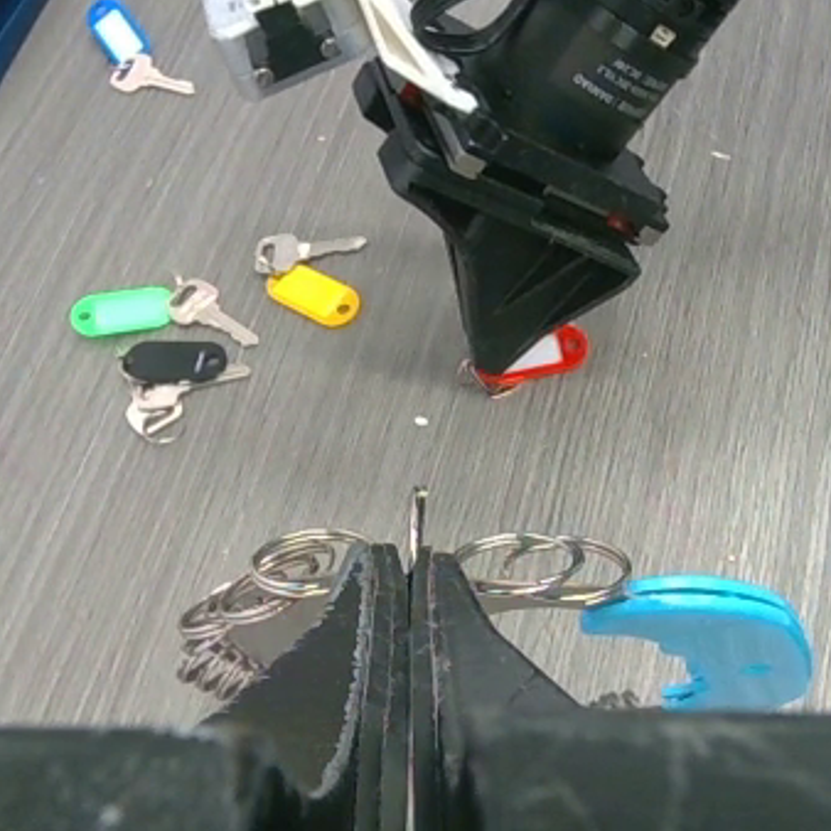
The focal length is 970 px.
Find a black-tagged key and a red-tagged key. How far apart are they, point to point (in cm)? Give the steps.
Black-tagged key: at (156, 362), depth ≈ 43.0 cm
Red-tagged key: at (559, 355), depth ≈ 40.0 cm
Offset across the image ≈ 17.5 cm
Depth offset = 43.0 − 40.0 = 3.0 cm
Straight-line distance = √(offset across the image² + depth offset²) = √(17.5² + 3.0²) = 17.8 cm
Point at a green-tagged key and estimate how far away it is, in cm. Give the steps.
Position in the image: (111, 313)
Edge pixels: (71, 317), (169, 307)
Apparent size = √((169 − 71)² + (317 − 307)²) = 99 px
Real size ≈ 4.6 cm
Distance = focal length × real size / apparent size = 970 × 4.6 / 99 = 45.1 cm
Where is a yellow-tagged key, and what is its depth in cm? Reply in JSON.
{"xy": [308, 293], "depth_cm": 43.4}
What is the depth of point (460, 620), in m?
0.108
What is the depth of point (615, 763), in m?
0.034
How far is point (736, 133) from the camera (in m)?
0.440
